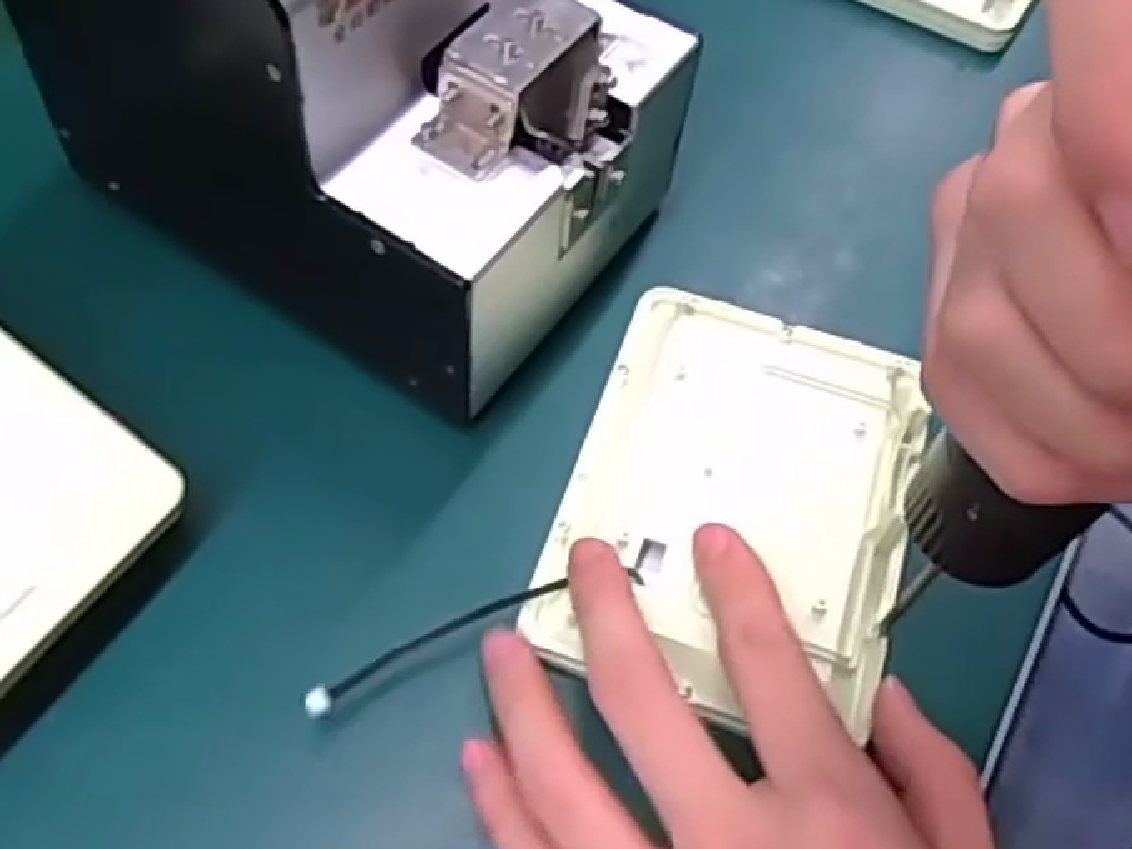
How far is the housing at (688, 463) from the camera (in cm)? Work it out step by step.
Endpoints: (831, 334), (714, 725)
Real size ≈ 12.3 cm
Size in the image = √((831 - 714)² + (725 - 334)²) = 408 px
Focal length ≈ 1130 px
Depth = focal length × real size / size in the image = 1130 × 12.3 / 408 = 34.1 cm
